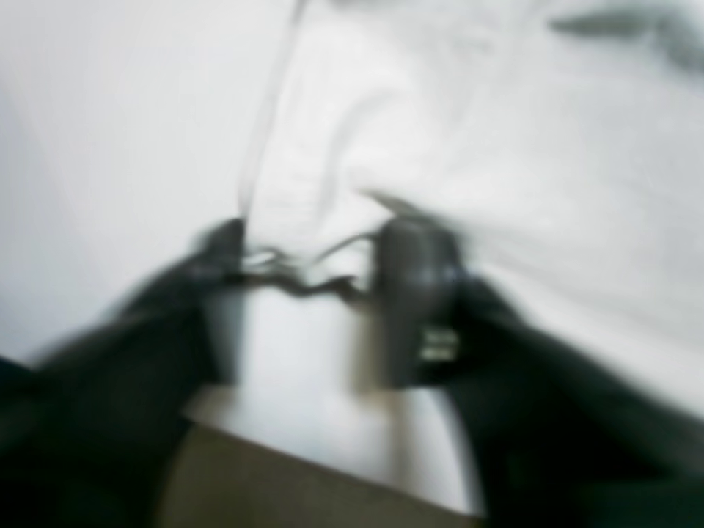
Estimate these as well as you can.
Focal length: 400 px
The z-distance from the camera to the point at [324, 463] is 13 cm.
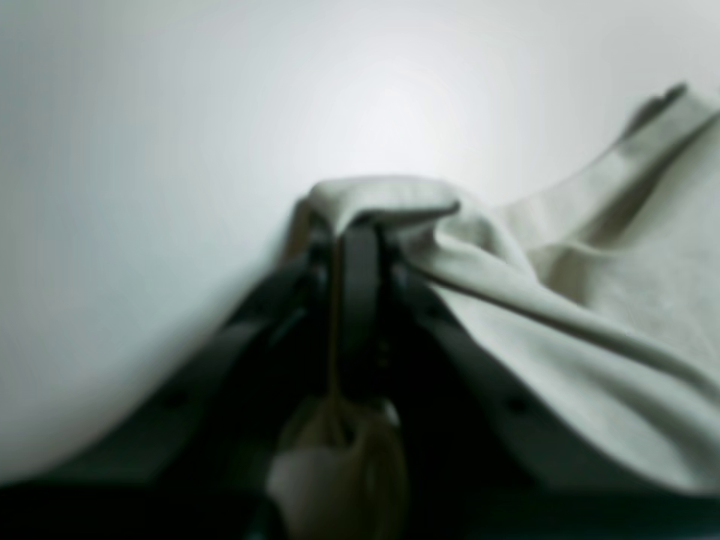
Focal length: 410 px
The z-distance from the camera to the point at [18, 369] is 10 cm.
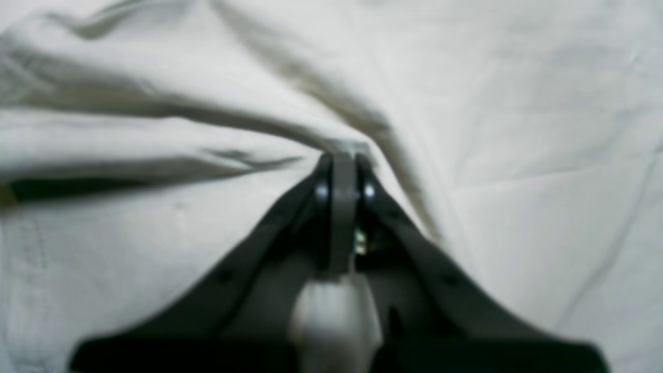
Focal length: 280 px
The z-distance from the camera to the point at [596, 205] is 13 cm.
